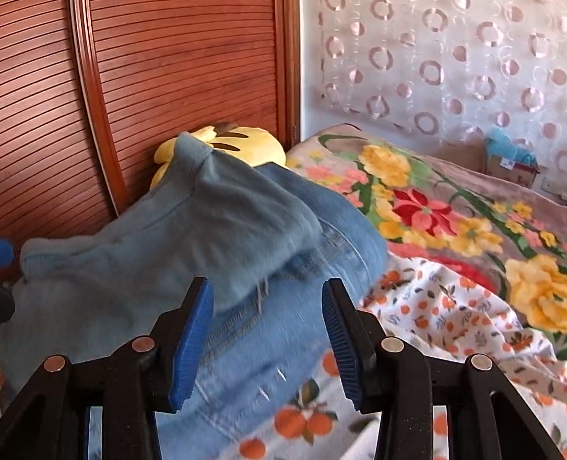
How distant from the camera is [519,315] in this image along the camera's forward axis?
0.541 meters

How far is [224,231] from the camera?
0.224 m

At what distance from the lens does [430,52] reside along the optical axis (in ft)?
4.506

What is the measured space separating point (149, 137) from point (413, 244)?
29.12 inches

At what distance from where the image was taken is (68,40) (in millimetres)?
465

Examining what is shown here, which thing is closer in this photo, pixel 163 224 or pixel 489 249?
pixel 163 224

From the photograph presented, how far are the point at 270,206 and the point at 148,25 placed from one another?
672mm

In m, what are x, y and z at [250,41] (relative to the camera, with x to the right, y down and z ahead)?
(-0.102, -0.609, 0.864)

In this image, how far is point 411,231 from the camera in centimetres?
77.2

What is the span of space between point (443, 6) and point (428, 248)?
139.8 centimetres

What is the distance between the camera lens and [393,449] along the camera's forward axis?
4.6cm

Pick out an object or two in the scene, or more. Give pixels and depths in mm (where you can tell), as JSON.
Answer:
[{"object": "pants", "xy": [189, 247], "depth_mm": 216}, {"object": "floral blanket", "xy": [495, 227], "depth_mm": 771}, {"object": "orange-print sheet", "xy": [444, 317]}]

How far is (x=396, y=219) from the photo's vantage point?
31.67 inches

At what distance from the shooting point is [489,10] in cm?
102.6

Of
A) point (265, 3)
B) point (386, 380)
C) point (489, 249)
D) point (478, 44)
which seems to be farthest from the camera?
point (478, 44)

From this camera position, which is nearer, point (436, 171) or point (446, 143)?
point (436, 171)

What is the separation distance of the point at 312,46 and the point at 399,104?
693 millimetres

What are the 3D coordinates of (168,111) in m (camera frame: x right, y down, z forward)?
(-0.311, -0.318, 0.753)
